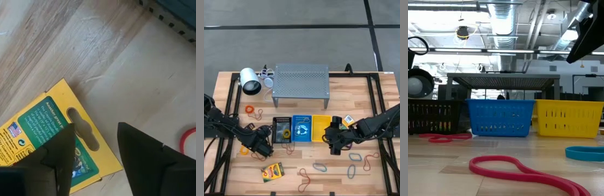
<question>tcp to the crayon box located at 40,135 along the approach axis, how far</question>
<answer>0.014 metres</answer>
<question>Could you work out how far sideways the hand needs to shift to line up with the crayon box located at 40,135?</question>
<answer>left: 0.040 metres</answer>
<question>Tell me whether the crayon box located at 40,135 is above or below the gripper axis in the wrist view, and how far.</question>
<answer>down: 0.013 metres</answer>
